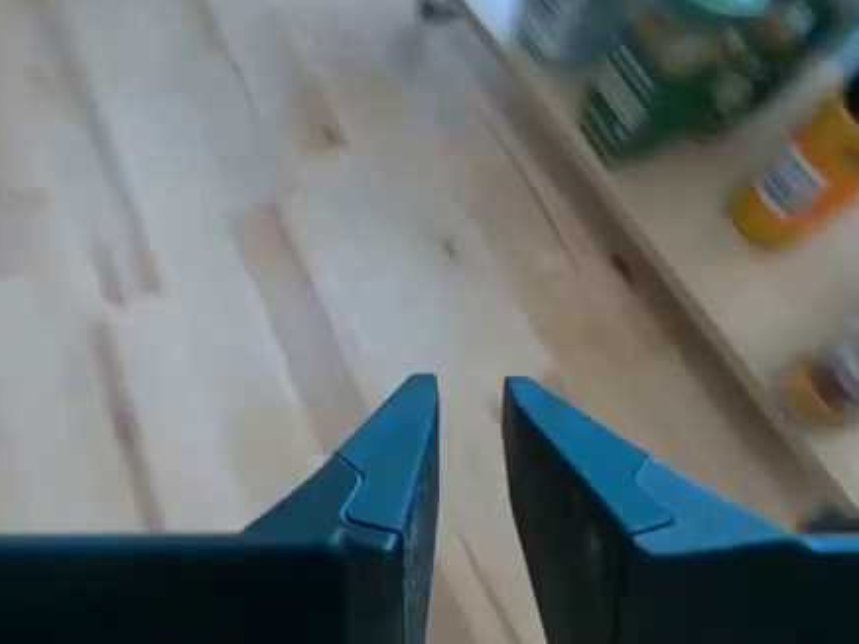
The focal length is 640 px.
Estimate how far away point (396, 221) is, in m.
0.381
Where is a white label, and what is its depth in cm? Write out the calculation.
Location: (792, 184)
Edges: (774, 170), (809, 205)
Size in pixels = √((809 − 774)² + (205 − 170)²) = 49 px
True size ≈ 2.4 cm
Distance from the camera = focal length × true size / size in pixels = 640 × 2.4 / 49 = 31.3 cm
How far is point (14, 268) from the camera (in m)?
0.346
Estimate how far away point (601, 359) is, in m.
0.355
